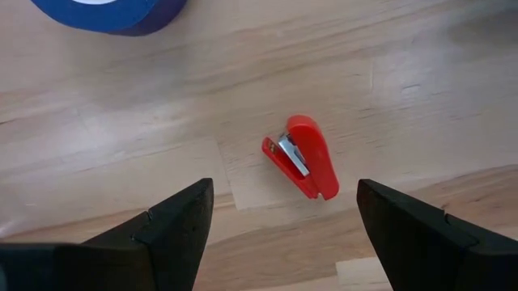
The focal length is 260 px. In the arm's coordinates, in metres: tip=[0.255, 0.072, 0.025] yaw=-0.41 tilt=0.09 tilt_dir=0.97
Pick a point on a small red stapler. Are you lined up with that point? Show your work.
Small red stapler: pixel (300, 156)
Where the gripper would land: (279, 170)
Gap right in the picture ≈ 0.007 m
Gap up in the picture ≈ 0.013 m
Picture right, in the arm's axes = (cos(yaw), sin(yaw)) = (cos(-0.41), sin(-0.41)) = (0.917, -0.399)
Picture up, in the arm's axes = (-sin(yaw), cos(yaw)) = (0.399, 0.917)
Move = gap right × picture right + gap up × picture up = 0.007 × (0.917, -0.399) + 0.013 × (0.399, 0.917) = (0.012, 0.009) m
Target = tip + move = (0.255, 0.072) + (0.012, 0.009) = (0.267, 0.081) m
Length of the move = √(0.012² + 0.009²) = 0.015 m
Lined up (within 0.02 m)? 0.015 < 0.02, so yes
